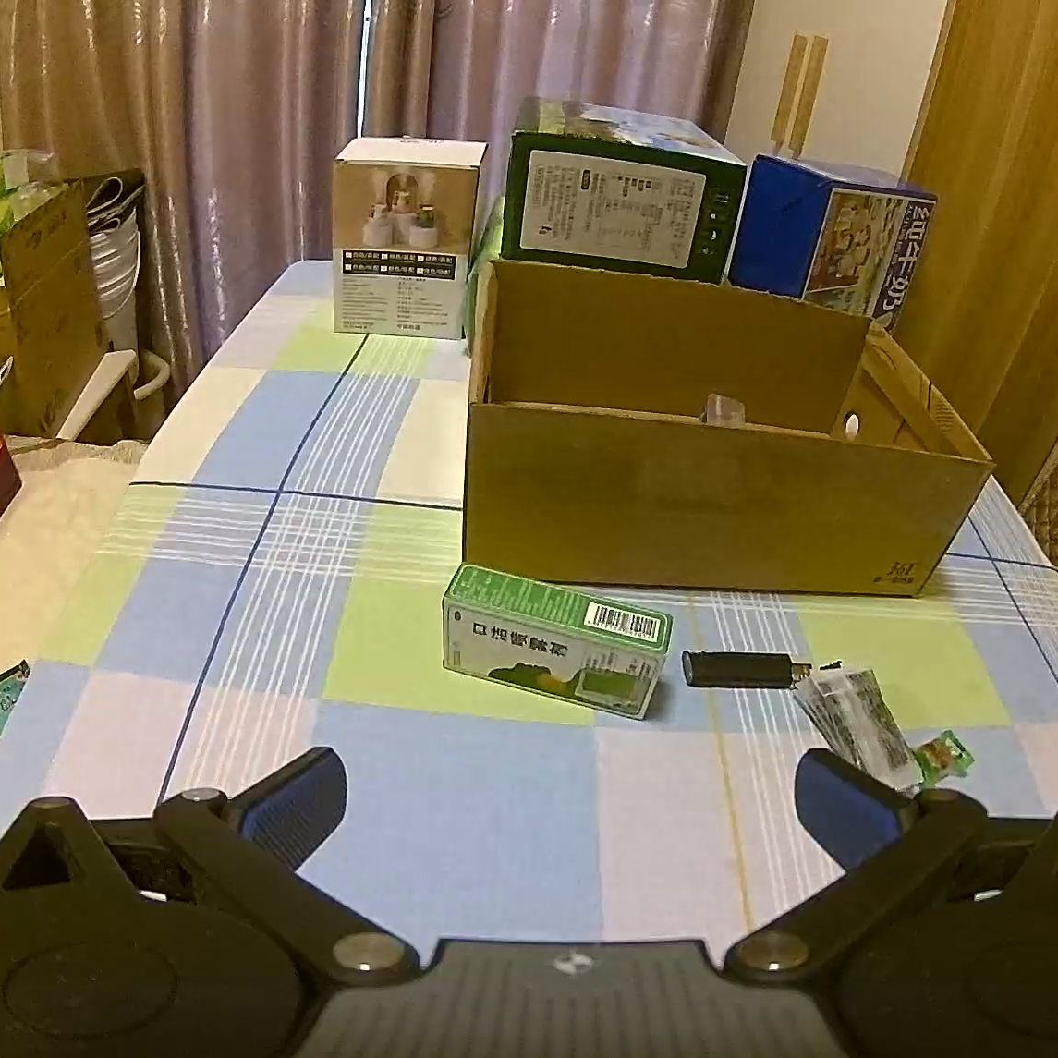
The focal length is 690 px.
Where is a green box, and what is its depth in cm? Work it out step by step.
Position in the image: (552, 639)
Edges: (444, 613), (661, 668)
Apparent size = sqrt((661 - 444)^2 + (668 - 613)^2) = 224 px
Physical size: about 11.2 cm
Distance from the camera = focal length * physical size / apparent size = 690 * 11.2 / 224 = 34.5 cm
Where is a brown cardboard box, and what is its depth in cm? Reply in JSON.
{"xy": [598, 477], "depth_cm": 37.4}
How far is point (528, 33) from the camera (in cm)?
112.4
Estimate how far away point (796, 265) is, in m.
0.589
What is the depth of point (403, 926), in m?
0.271
